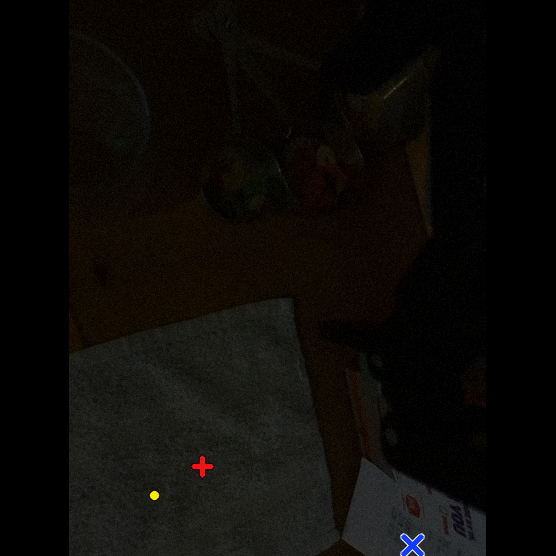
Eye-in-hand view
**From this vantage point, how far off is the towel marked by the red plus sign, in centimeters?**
about 32.2 centimetres

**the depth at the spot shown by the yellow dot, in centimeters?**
about 30.7 centimetres

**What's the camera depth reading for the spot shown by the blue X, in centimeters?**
about 33.2 centimetres

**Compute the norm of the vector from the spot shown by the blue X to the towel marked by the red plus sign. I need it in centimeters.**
about 17.7 centimetres

